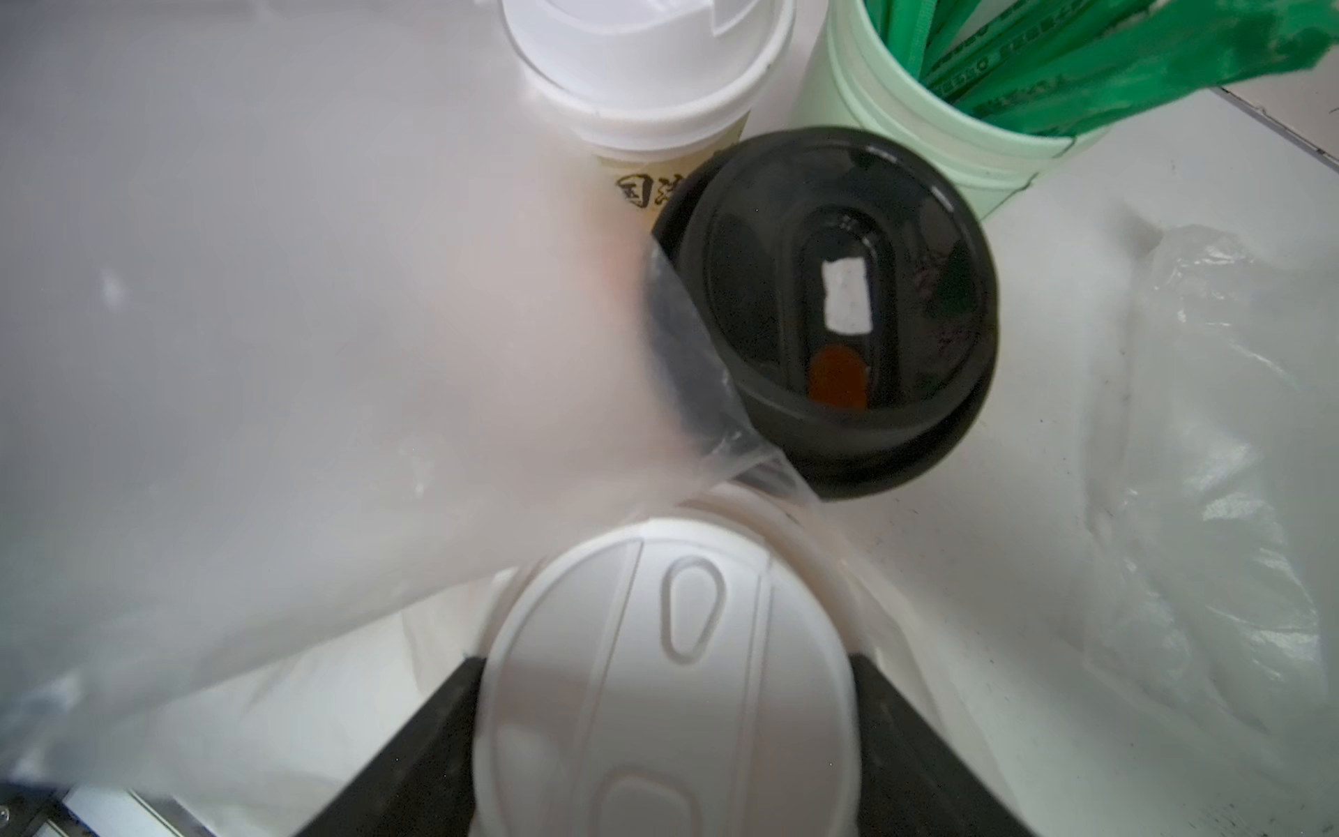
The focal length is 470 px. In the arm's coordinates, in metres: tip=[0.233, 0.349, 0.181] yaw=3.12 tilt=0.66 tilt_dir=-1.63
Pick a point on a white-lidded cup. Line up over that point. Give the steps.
White-lidded cup: pixel (673, 601)
Spot straight below the gripper: (668, 681)
Error right in the image ≈ 0.001 m
Error up in the image ≈ 0.016 m
Image right, in the arm's axes = (cos(yaw), sin(yaw)) = (cos(3.12), sin(3.12)) = (-1.000, 0.022)
Image up, in the arm's axes = (-sin(yaw), cos(yaw)) = (-0.022, -1.000)
Move = error right * image right + error up * image up = 0.001 * (-1.000, 0.022) + 0.016 * (-0.022, -1.000) = (-0.001, -0.016) m
New position = tip + move = (0.233, 0.349) + (-0.001, -0.016) = (0.232, 0.333) m
Length of the move = sqrt((-0.001)^2 + (-0.016)^2) = 0.016 m
Lined up before the move (within 0.02 m)? 0.016 < 0.02, so yes
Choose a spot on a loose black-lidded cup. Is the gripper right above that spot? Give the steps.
Loose black-lidded cup: pixel (826, 310)
Spot straight below the gripper: (668, 681)
Error right in the image ≈ 0.034 m
Error up in the image ≈ 0.072 m
Image right, in the arm's axes = (cos(yaw), sin(yaw)) = (cos(3.12), sin(3.12)) = (-1.000, 0.022)
Image up, in the arm's axes = (-sin(yaw), cos(yaw)) = (-0.022, -1.000)
Move = error right * image right + error up * image up = 0.034 * (-1.000, 0.022) + 0.072 * (-0.022, -1.000) = (-0.036, -0.071) m
New position = tip + move = (0.233, 0.349) + (-0.036, -0.071) = (0.197, 0.278) m
Length of the move = sqrt((-0.036)^2 + (-0.071)^2) = 0.080 m
Lined up (within 0.02 m)? 0.080 >= 0.02, so no
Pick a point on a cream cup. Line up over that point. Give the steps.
Cream cup: pixel (638, 190)
Spot straight below the gripper: (668, 681)
Error right in the image ≈ -0.009 m
Error up in the image ≈ 0.127 m
Image right, in the arm's axes = (cos(yaw), sin(yaw)) = (cos(3.12), sin(3.12)) = (-1.000, 0.022)
Image up, in the arm's axes = (-sin(yaw), cos(yaw)) = (-0.022, -1.000)
Move = error right * image right + error up * image up = -0.009 * (-1.000, 0.022) + 0.127 * (-0.022, -1.000) = (0.006, -0.127) m
New position = tip + move = (0.233, 0.349) + (0.006, -0.127) = (0.239, 0.222) m
Length of the move = sqrt(0.006^2 + (-0.127)^2) = 0.127 m
Lined up before the move (within 0.02 m)? 0.127 >= 0.02, so no
